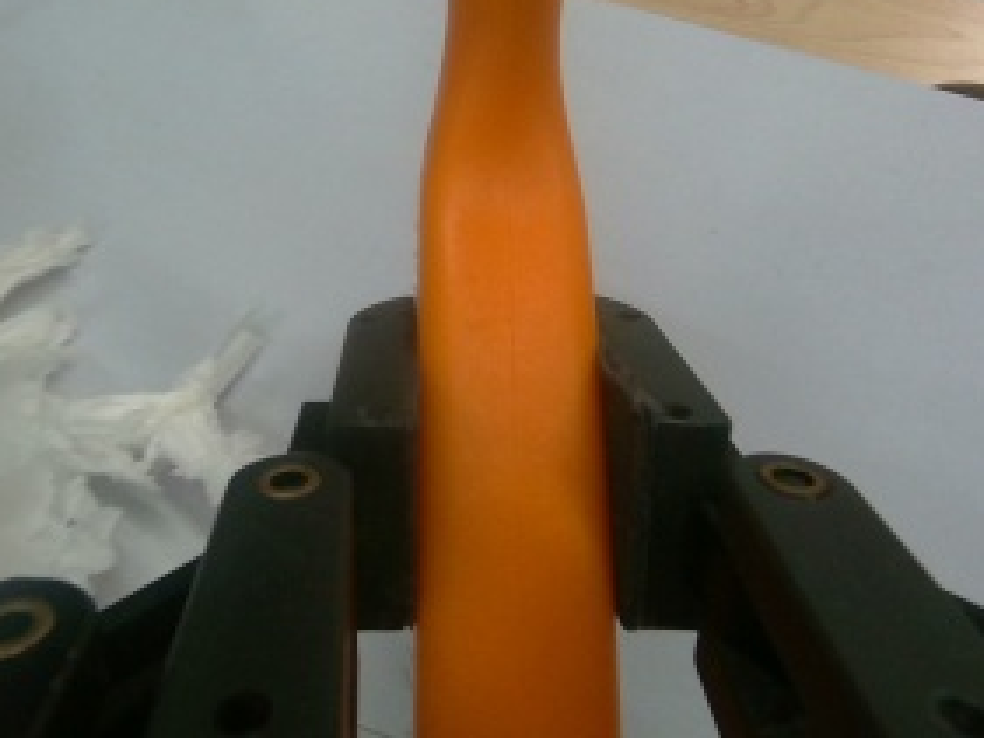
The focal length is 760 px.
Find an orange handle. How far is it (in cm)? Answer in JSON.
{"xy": [516, 655], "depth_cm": 7.7}
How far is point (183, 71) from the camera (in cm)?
31.3
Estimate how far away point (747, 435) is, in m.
0.19
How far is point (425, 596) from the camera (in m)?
0.08
